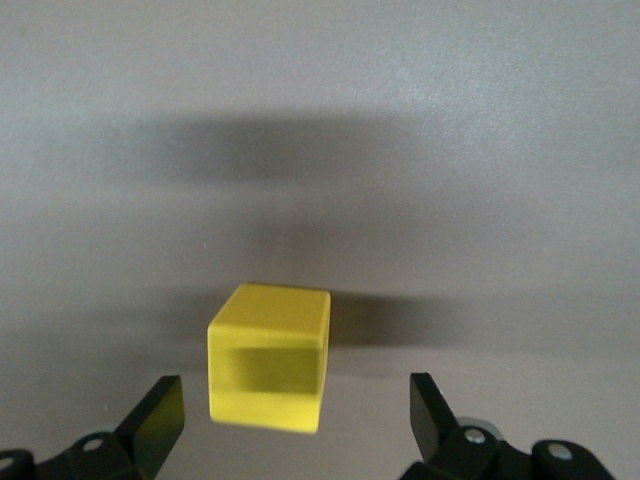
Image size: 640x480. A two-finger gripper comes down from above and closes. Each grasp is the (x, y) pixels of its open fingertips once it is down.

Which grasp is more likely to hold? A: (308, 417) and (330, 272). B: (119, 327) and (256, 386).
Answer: A

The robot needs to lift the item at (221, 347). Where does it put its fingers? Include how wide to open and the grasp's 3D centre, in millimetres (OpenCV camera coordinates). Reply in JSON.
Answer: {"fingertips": [[196, 329], [359, 359]], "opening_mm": 88, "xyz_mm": [-24, 54, 205]}

